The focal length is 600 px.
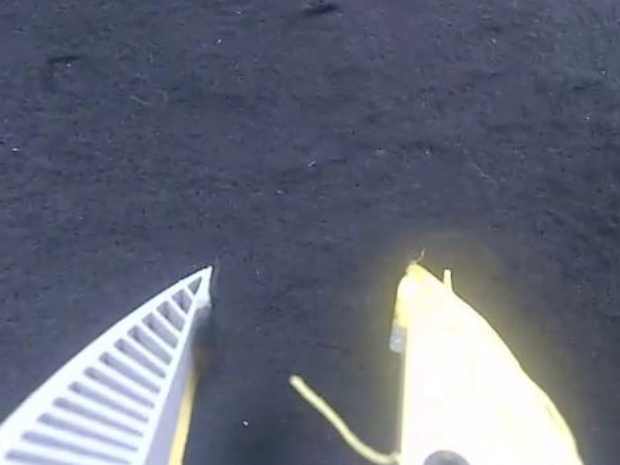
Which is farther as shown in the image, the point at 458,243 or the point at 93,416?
the point at 458,243

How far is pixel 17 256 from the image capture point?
0.17 m

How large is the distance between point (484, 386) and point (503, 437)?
0.48 inches

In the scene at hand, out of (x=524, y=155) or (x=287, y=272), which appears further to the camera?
(x=524, y=155)

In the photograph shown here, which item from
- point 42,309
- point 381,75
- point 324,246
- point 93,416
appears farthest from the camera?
point 381,75

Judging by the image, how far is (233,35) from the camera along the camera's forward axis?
22.2 cm

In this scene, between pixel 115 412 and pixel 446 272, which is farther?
pixel 446 272

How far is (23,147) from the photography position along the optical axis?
0.19 m

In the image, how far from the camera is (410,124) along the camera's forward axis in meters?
0.22

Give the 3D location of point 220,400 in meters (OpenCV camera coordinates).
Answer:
(-0.026, 0.048, 0.173)

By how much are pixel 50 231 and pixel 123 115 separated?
4.7 cm

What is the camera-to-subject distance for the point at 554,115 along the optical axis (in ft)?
0.79

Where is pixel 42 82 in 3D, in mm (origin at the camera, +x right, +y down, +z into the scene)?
(-90, -51, 198)

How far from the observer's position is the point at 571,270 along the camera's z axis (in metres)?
0.21

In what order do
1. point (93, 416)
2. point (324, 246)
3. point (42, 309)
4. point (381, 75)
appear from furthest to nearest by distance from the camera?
1. point (381, 75)
2. point (324, 246)
3. point (42, 309)
4. point (93, 416)

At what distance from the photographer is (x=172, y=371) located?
0.335 ft

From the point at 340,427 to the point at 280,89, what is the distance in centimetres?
11.7

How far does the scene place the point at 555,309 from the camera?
0.680 ft

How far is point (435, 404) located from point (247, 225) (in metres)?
0.11

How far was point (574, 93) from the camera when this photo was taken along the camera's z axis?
24.7 cm

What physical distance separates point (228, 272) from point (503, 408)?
4.30 inches

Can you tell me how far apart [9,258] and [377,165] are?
123 millimetres

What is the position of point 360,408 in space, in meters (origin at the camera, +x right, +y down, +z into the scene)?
(0.015, 0.052, 0.181)
